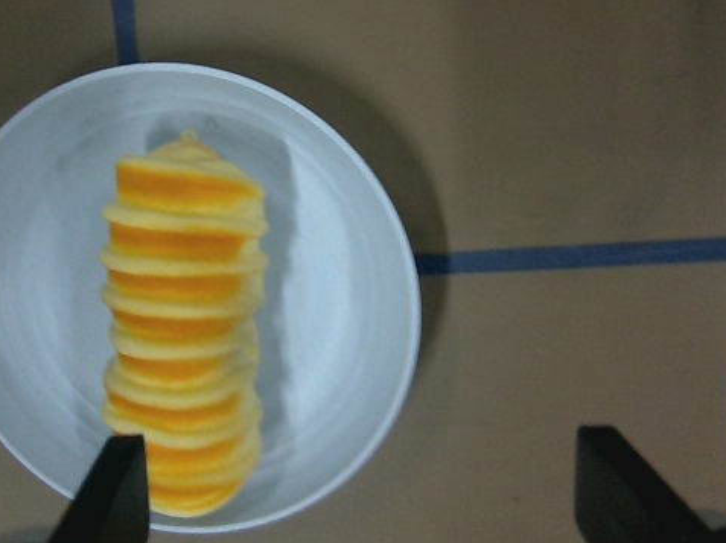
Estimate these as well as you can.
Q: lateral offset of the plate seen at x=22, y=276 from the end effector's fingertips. left 13.8 centimeters
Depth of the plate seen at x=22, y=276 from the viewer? ~31.5 centimeters
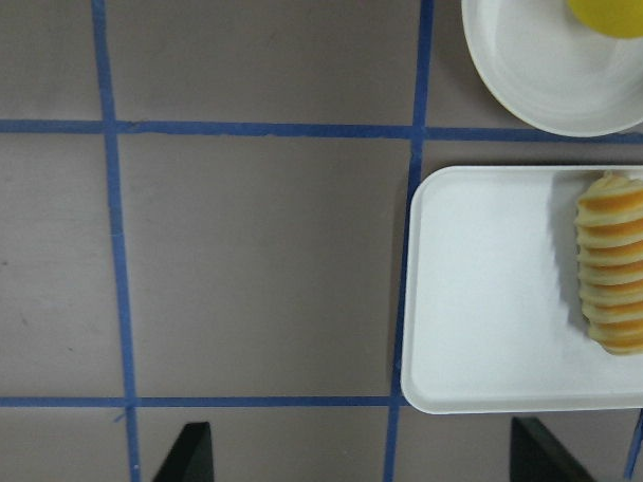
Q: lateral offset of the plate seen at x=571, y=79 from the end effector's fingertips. right 18.0 centimeters
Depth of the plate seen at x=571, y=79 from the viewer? ~37.9 centimeters
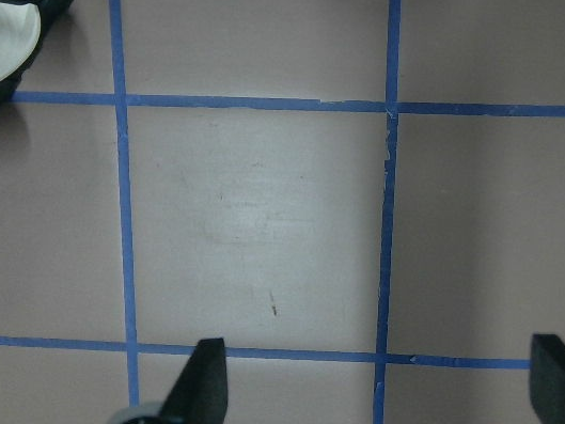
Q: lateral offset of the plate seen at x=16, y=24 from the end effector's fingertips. left 27.2 centimeters
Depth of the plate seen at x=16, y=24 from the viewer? ~39.8 centimeters
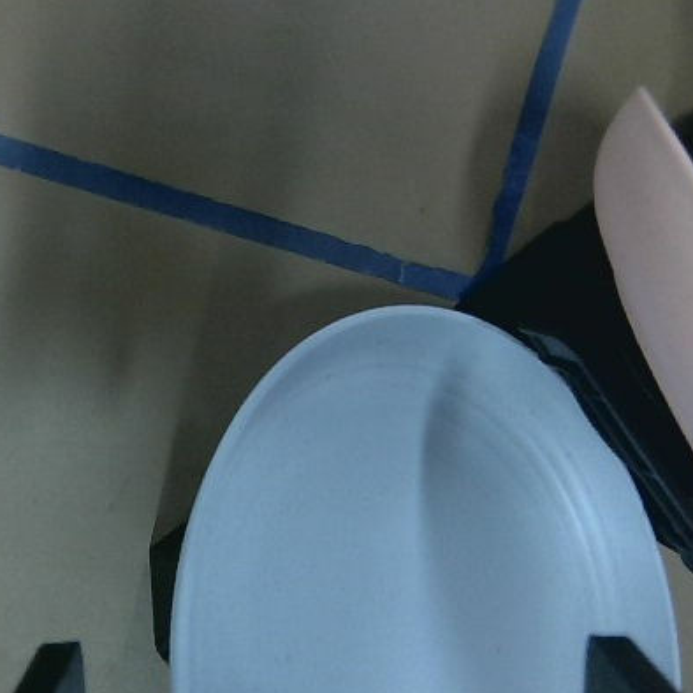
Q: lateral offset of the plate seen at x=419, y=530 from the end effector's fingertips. right 3.7 centimeters
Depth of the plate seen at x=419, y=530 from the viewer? ~26.8 centimeters
